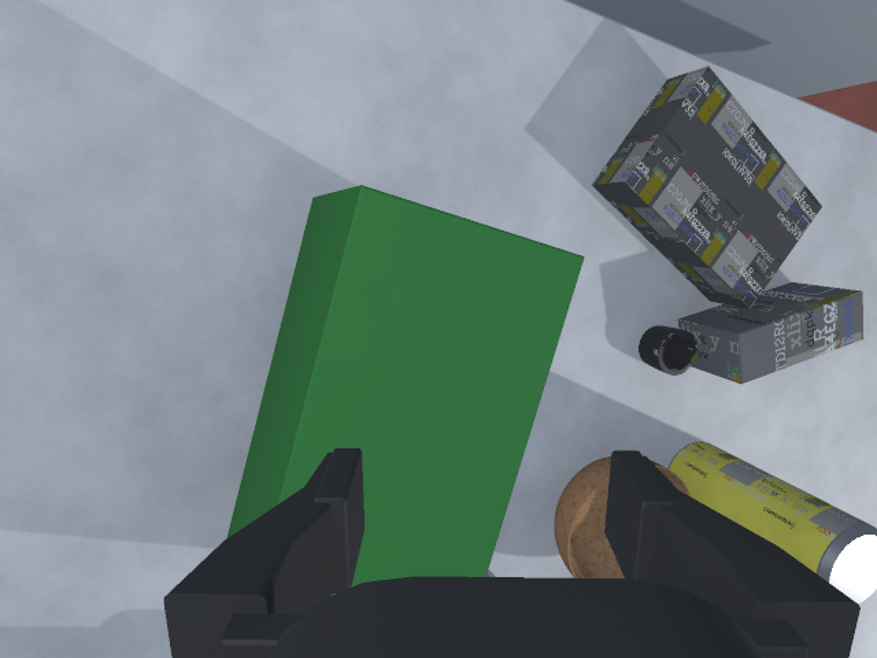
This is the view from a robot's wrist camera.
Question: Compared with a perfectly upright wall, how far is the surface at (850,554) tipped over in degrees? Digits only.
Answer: 89

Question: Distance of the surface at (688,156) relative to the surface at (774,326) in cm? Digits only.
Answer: 13

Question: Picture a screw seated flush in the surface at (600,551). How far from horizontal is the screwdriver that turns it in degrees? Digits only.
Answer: 43

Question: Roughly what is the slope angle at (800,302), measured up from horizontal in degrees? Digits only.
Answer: 90

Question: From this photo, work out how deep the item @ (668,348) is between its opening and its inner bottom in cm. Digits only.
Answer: 2

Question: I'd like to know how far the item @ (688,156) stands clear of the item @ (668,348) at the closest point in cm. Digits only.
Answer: 4

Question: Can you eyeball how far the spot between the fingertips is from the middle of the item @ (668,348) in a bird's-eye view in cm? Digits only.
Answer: 23

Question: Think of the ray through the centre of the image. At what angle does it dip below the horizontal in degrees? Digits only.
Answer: 69

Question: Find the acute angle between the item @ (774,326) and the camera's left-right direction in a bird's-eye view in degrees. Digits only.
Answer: 12

